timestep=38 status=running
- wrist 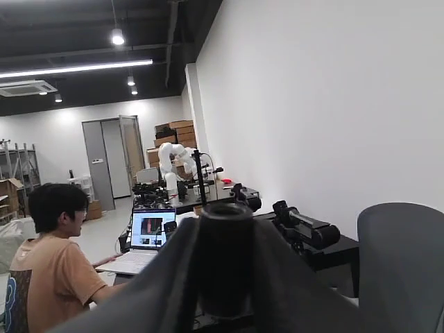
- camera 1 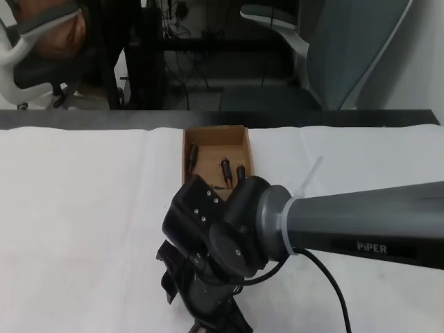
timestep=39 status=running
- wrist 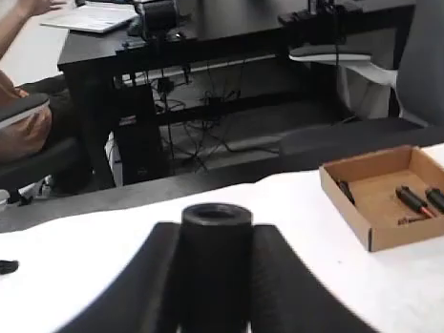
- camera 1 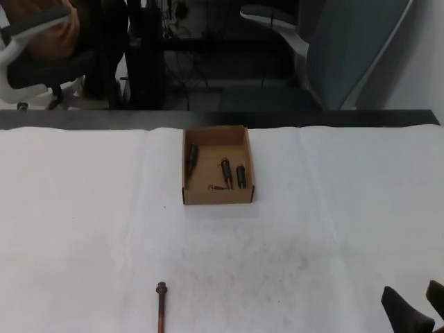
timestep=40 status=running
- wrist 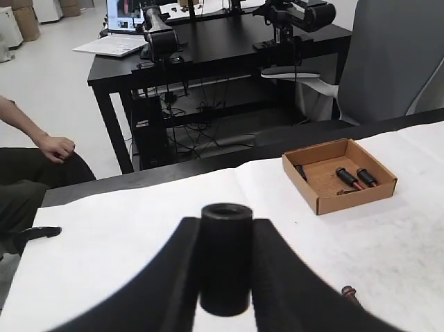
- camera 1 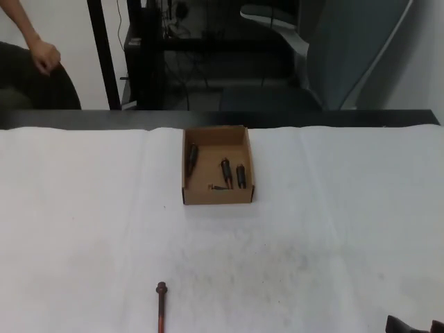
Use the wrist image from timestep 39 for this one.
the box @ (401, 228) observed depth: 0.60 m
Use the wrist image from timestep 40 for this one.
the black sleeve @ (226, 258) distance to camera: 0.11 m
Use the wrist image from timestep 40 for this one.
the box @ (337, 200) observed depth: 0.60 m
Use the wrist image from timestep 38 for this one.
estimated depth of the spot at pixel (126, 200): 7.41 m
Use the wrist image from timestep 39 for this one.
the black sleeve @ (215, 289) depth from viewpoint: 0.11 m
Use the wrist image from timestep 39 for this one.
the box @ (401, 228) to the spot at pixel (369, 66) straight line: 1.01 m
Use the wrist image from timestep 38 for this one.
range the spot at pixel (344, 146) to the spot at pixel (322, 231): 0.50 m
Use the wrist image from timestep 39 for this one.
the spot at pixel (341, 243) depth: 0.63 m
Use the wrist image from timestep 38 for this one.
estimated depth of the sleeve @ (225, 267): 0.11 m
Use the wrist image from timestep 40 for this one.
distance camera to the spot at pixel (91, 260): 0.57 m
